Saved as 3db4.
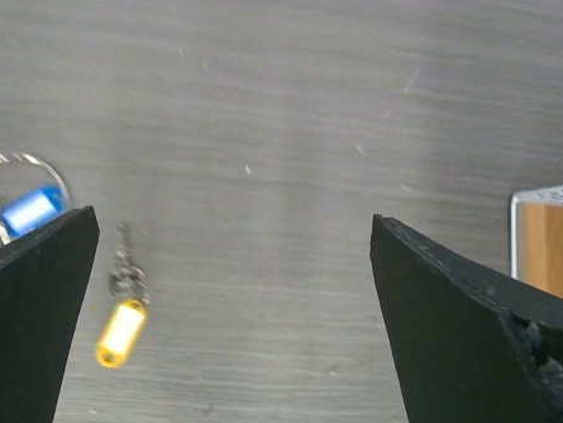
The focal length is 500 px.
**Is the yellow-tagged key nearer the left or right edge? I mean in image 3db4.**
left

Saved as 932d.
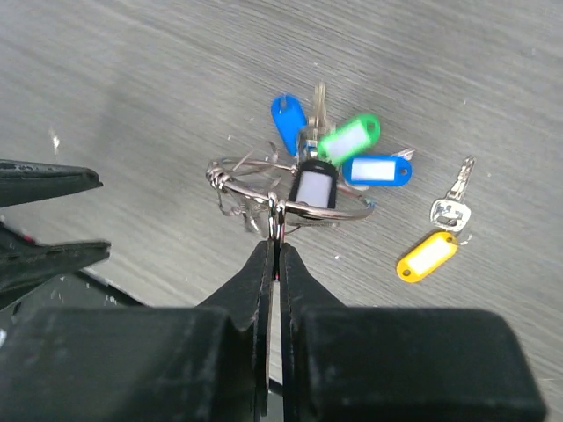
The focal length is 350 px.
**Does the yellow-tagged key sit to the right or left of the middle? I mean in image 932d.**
right

